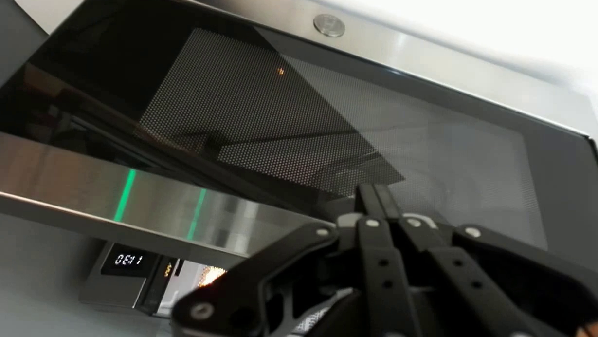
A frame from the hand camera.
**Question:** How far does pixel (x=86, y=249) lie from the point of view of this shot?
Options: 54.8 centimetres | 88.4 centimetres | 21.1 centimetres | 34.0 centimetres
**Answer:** 54.8 centimetres

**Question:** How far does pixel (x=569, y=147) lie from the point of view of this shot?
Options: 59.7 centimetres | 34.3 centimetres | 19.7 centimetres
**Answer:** 34.3 centimetres

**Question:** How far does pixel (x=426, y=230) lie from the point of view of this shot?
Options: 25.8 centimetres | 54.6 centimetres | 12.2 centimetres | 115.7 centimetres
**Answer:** 12.2 centimetres

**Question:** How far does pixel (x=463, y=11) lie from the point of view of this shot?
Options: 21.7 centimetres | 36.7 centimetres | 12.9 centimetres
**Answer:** 36.7 centimetres

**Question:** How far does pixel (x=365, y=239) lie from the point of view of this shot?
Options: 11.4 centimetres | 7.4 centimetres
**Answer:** 11.4 centimetres

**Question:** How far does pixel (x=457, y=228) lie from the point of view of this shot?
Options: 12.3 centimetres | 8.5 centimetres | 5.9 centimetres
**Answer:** 12.3 centimetres

